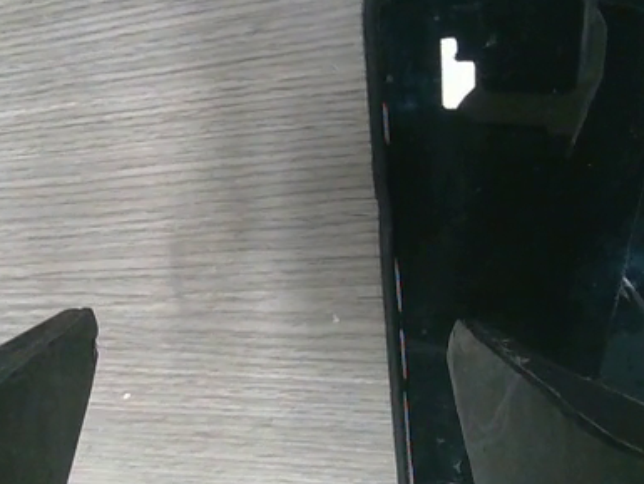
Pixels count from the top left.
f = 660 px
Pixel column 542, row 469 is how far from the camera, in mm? 98 mm, roughly.
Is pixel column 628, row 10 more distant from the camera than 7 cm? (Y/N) Y
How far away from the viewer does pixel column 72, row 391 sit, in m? Approximately 0.132 m.
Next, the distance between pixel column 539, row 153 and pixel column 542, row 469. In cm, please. Estimated: 7.3 cm.
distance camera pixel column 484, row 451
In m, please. About 0.127 m.
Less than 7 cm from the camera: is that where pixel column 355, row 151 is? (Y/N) N
